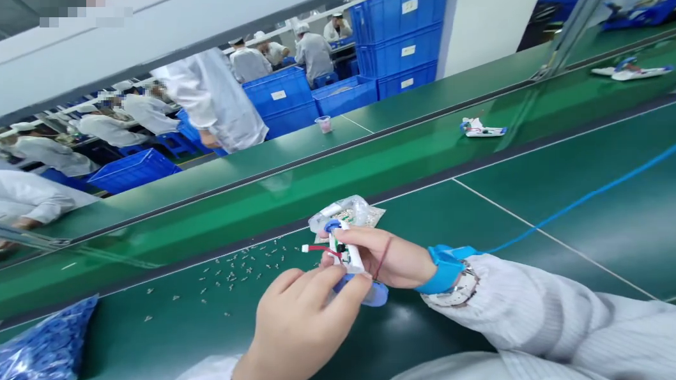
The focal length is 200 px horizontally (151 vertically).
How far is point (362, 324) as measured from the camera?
18.05 inches

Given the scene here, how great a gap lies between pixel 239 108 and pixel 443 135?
101.2cm

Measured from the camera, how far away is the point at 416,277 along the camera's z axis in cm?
19.0

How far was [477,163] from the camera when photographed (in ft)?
1.884

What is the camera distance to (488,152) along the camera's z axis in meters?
0.602

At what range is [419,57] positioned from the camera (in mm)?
1780

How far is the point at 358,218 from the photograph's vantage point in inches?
16.34

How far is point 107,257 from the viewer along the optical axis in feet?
2.101

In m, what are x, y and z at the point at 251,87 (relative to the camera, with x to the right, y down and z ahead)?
(-0.659, -1.022, 1.503)

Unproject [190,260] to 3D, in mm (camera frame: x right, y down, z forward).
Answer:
(-428, 270, 527)

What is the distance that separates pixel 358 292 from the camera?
158 mm

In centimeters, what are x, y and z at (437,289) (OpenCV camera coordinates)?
(9.2, 12.4, 19.6)

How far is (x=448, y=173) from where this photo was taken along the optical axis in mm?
565
